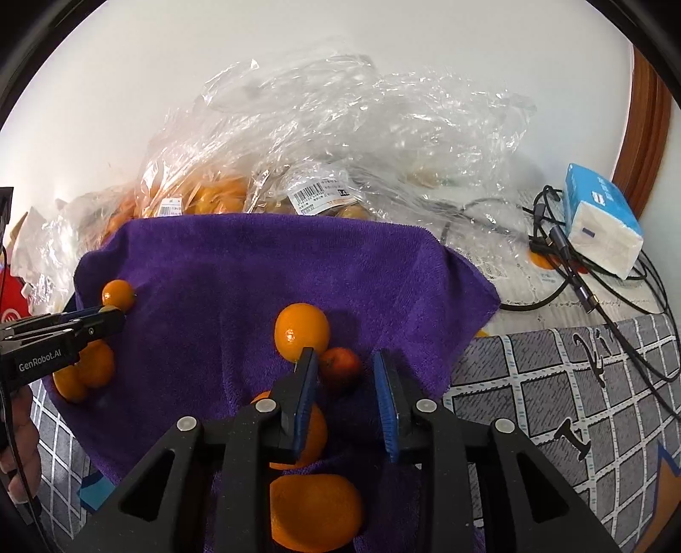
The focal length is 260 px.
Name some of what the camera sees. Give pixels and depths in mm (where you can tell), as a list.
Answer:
- blue-and-white tissue pack [600, 221]
- grey checked tablecloth [553, 404]: 105 mm
- purple towel [256, 272]: 190 mm

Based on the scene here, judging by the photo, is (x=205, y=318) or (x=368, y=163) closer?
(x=205, y=318)

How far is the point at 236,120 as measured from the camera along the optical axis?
8.98 inches

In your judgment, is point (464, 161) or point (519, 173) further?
point (519, 173)

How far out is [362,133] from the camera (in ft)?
0.676

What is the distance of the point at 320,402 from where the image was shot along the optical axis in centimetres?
12.2

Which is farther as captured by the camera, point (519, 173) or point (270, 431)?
point (519, 173)

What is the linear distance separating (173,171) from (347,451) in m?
0.336

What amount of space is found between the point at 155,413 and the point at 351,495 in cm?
13.3

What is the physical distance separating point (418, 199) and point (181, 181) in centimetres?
26.8

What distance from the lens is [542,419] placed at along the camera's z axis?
102mm

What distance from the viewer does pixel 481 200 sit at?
21.7cm

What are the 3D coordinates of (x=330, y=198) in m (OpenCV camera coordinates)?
(-0.012, -0.073, 0.200)

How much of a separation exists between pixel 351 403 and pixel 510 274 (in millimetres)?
155

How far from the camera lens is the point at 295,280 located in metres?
0.181

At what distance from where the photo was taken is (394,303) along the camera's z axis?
15.4cm

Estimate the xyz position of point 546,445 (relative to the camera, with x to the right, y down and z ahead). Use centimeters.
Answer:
(10.9, 8.5, 9.2)

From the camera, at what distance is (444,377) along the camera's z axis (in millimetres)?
104
